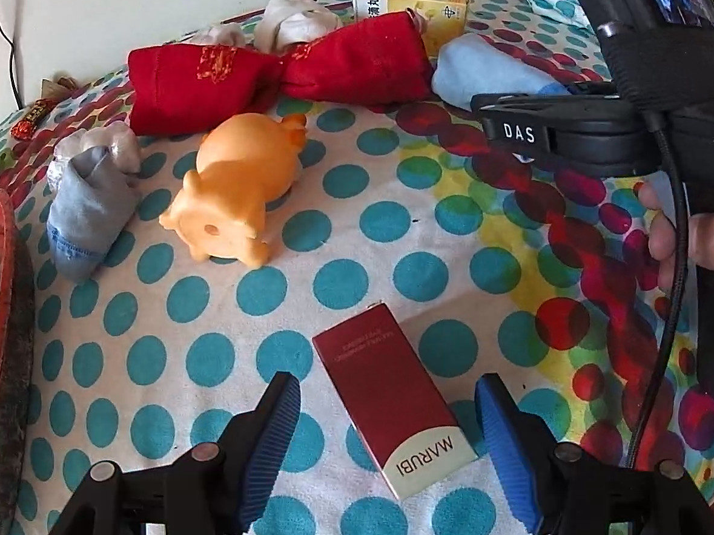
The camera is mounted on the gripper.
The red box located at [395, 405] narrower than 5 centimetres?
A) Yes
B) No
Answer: A)
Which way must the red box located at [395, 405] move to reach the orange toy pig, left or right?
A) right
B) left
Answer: B)
